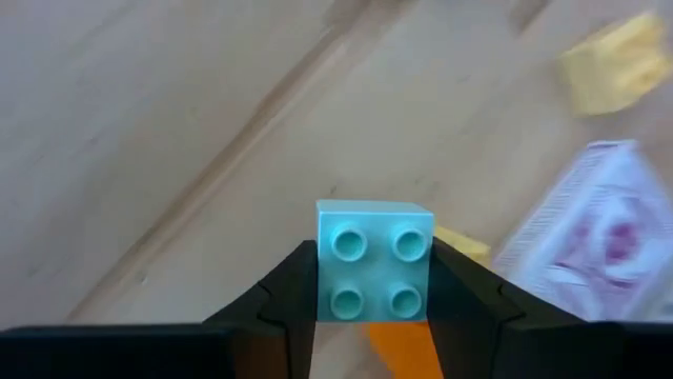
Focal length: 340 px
**Question:** Which would the camera see as farther away: the surface at (490, 331) or the surface at (148, 278)?
**Answer:** surface at (148, 278)

**Question:** the surface at (542, 340) further than 10 centimetres from cam
**Answer:** No.

**Question:** Which of the surface at (20, 170) and the surface at (491, 160) is at the front, depth-wise?
**Answer:** surface at (20, 170)

